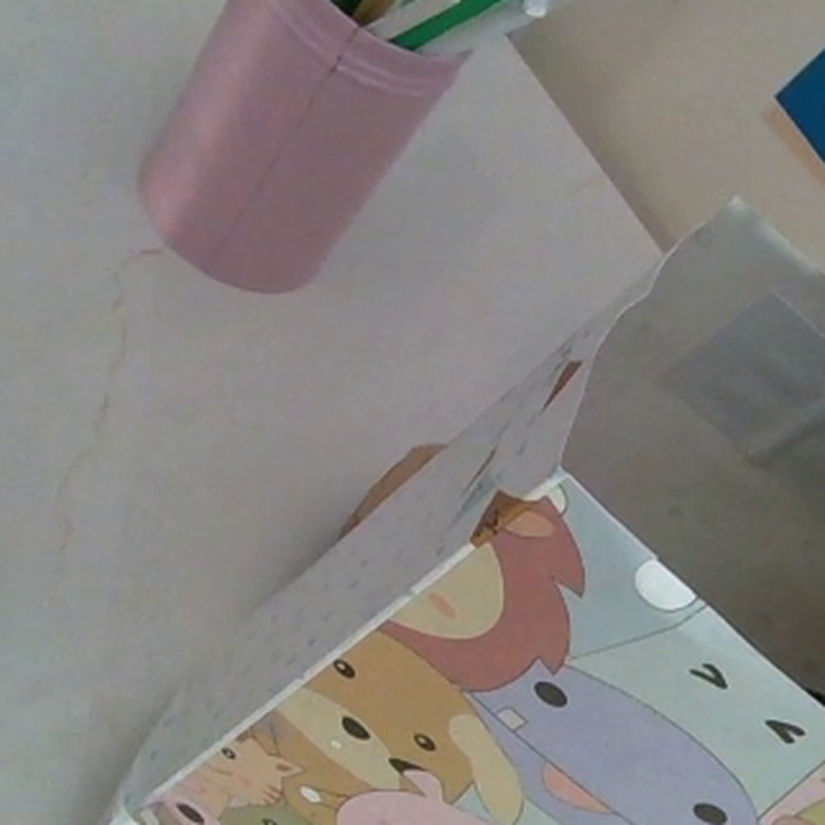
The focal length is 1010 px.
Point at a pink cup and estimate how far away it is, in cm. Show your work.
Location: (300, 108)
Edge pixels: (197, 67), (372, 192)
Size in the image = sqrt((372 - 197)**2 + (192 - 67)**2) = 215 px
True size ~ 9.6 cm
Depth = focal length * true size / size in the image = 1010 * 9.6 / 215 = 45.1 cm
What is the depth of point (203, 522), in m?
0.42
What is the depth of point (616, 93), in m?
0.85
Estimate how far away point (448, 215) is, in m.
0.65
